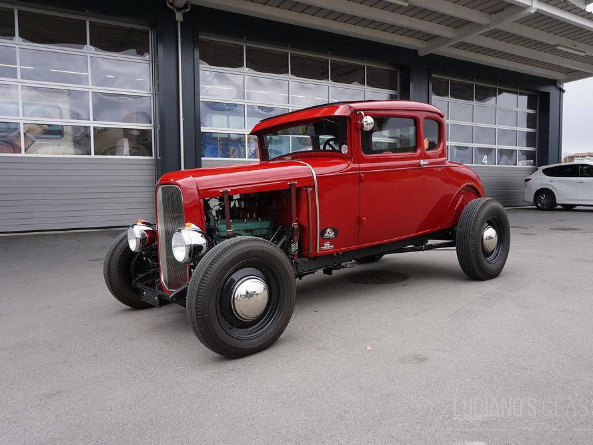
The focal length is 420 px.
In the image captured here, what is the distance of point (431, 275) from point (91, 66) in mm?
9067

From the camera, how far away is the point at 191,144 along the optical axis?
10.4 metres

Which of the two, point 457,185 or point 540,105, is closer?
point 457,185

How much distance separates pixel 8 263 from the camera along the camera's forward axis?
21.6 ft

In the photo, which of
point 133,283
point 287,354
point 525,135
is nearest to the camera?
point 287,354

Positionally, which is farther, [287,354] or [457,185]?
[457,185]

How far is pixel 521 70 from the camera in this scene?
1613cm

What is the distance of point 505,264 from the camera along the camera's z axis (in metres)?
5.88

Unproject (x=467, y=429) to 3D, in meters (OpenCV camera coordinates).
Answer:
(0.84, 1.02, 2.03)

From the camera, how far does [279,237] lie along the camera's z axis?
13.1 feet

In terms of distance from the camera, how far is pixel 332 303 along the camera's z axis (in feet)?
14.1

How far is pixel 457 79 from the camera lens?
1534 cm

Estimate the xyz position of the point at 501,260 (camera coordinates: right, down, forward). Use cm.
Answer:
(253, 47, 510)

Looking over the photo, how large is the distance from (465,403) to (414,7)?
37.2ft

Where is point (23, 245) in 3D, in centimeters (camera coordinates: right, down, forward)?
(-513, 44, 809)

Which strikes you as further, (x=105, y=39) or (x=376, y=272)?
(x=105, y=39)

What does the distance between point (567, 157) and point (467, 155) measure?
44.3 m

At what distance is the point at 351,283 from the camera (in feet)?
16.8

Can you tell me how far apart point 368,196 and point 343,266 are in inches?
30.3

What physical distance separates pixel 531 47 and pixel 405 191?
43.5 feet

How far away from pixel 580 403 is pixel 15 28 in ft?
38.2

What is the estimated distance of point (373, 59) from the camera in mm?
13276

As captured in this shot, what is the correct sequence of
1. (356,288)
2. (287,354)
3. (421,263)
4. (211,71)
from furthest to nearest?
1. (211,71)
2. (421,263)
3. (356,288)
4. (287,354)
